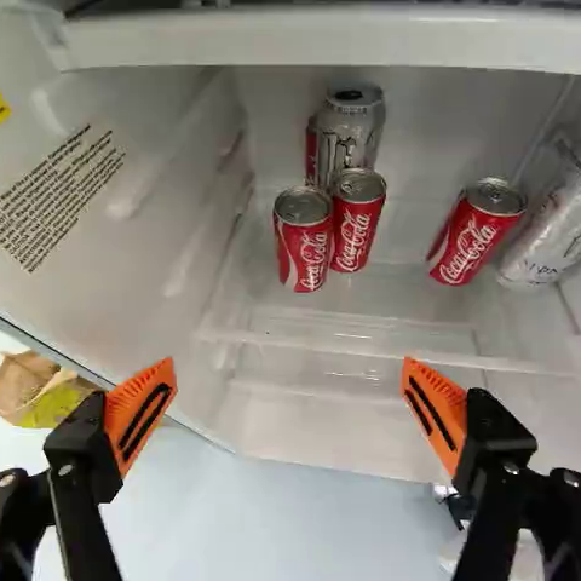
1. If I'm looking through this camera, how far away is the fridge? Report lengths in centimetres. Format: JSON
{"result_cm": 15.6}
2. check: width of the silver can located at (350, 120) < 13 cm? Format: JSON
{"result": true}
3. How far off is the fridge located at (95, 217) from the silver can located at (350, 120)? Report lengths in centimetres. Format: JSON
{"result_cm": 23.0}
